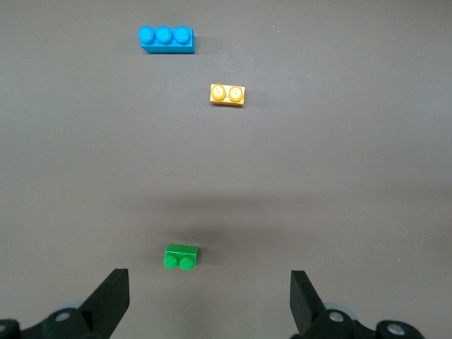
From the wrist camera's view, which side of the blue brick at pixel (164, 39) faces away from the gripper: left or right? Answer: left
Splitting the photo into two halves along a vertical line through the gripper, is the green two-stud brick at pixel (182, 256) found in the right or left part? Answer: left
